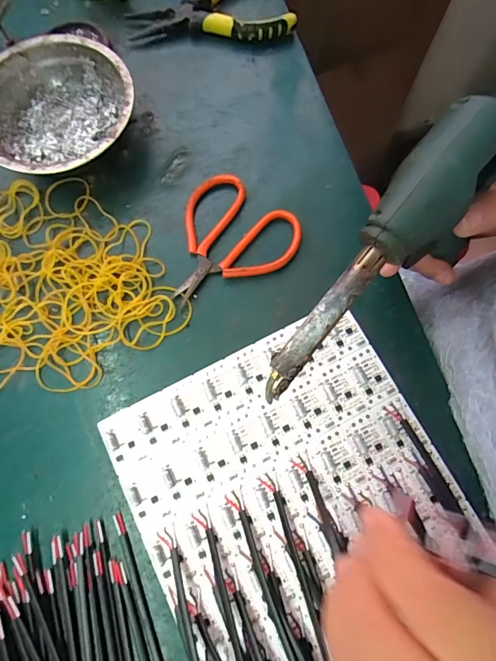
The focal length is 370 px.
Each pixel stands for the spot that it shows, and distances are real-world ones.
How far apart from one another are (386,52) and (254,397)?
29.13 inches

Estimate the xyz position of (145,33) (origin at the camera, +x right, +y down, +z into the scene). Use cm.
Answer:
(-9.6, -27.4, 33.9)

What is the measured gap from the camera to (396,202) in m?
0.19

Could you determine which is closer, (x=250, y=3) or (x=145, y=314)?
(x=145, y=314)

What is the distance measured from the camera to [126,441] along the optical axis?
0.859 ft

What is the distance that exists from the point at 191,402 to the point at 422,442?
0.17 metres

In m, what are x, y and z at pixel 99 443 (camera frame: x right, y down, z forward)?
(-0.105, 0.080, 0.262)

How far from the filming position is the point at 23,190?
307mm

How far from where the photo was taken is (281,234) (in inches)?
11.97

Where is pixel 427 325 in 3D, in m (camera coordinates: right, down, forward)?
(0.144, -0.004, 0.306)

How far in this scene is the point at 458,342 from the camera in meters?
0.27

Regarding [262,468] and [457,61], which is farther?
[457,61]

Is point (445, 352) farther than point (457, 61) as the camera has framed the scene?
No

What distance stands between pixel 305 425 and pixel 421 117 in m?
0.93

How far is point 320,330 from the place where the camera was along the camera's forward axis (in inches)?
7.92

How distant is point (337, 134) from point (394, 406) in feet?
0.75

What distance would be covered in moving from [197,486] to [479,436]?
0.617ft

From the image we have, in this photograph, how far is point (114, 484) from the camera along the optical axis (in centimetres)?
25.5

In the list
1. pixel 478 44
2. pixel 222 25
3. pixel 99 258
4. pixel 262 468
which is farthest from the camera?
pixel 478 44

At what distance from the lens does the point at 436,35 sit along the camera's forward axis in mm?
692

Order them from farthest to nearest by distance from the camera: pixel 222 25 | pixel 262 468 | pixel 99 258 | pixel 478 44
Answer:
pixel 478 44 > pixel 222 25 > pixel 99 258 > pixel 262 468

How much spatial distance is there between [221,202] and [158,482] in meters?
0.22

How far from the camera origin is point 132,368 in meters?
0.28
